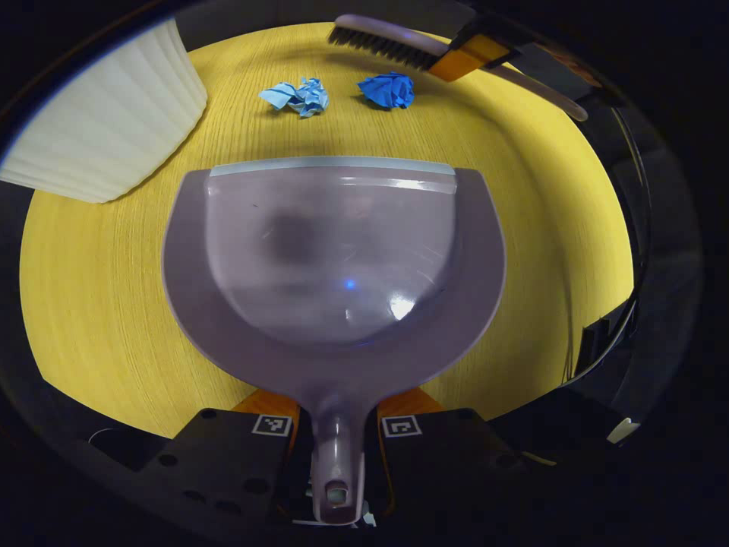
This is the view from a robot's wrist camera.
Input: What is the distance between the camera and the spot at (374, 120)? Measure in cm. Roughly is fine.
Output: 17 cm
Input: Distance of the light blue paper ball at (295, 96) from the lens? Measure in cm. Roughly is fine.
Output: 14 cm
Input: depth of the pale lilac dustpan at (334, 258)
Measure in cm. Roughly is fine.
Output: 15 cm
